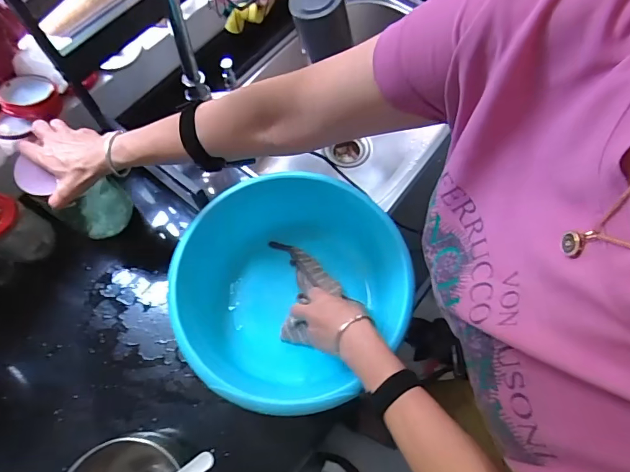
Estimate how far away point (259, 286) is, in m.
0.524
